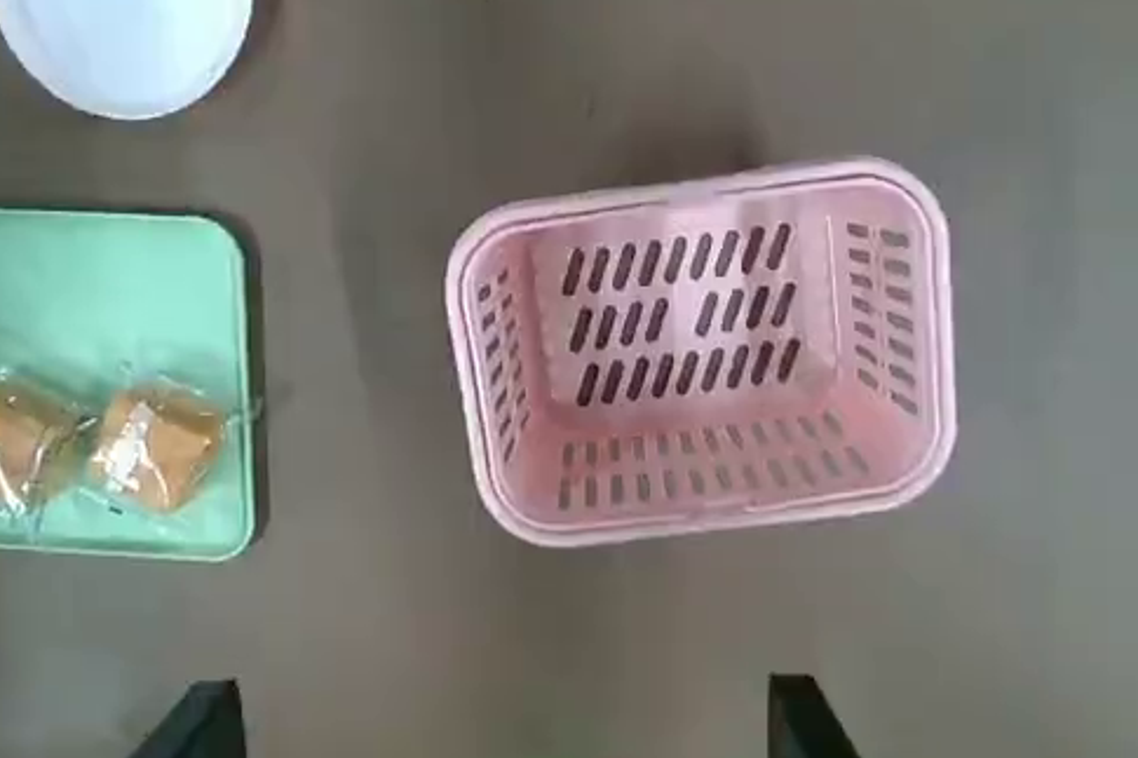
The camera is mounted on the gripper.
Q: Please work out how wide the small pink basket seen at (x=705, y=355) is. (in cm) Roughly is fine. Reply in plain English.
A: I'd put it at 27 cm.
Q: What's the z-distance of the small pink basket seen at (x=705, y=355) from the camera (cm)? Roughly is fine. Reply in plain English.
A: 66 cm, roughly.
